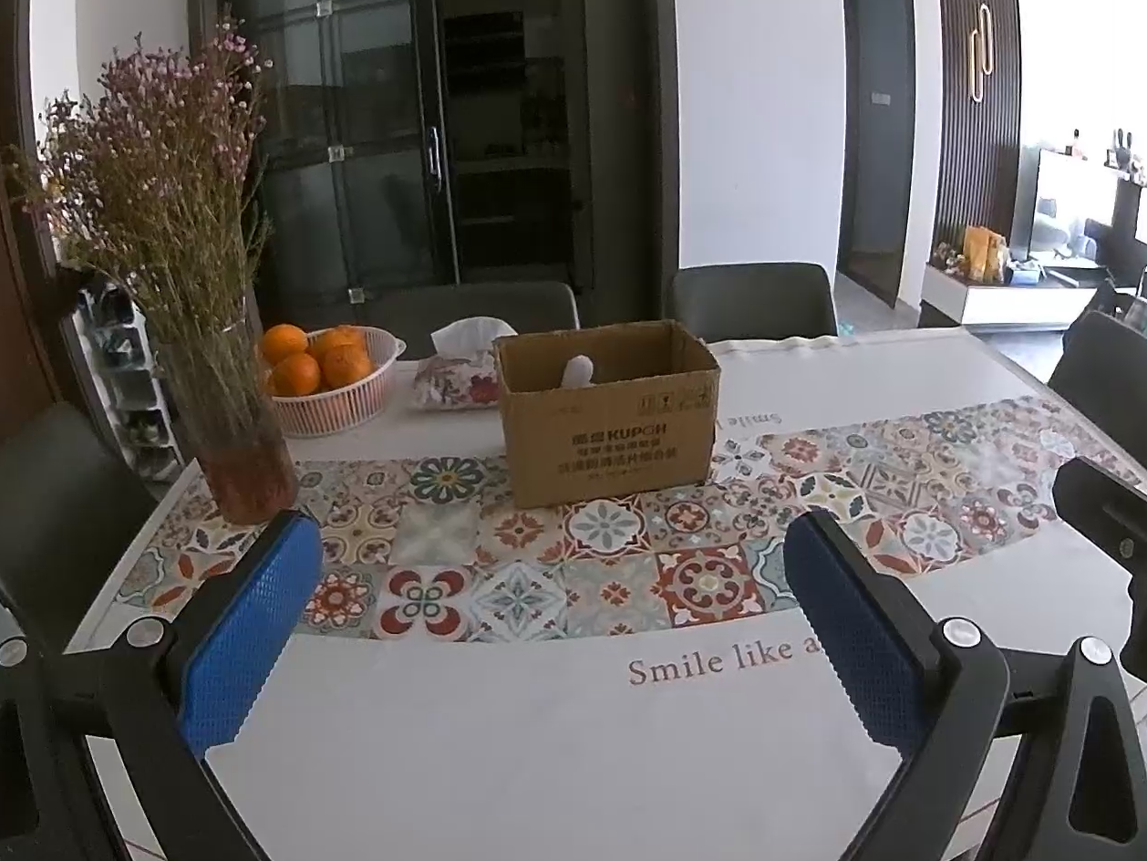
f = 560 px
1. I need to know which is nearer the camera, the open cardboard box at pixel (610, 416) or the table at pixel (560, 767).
table
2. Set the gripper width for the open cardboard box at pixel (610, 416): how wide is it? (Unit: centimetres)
23.5
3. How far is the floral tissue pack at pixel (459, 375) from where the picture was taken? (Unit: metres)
0.819
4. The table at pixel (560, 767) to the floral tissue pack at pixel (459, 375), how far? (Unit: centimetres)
57.2
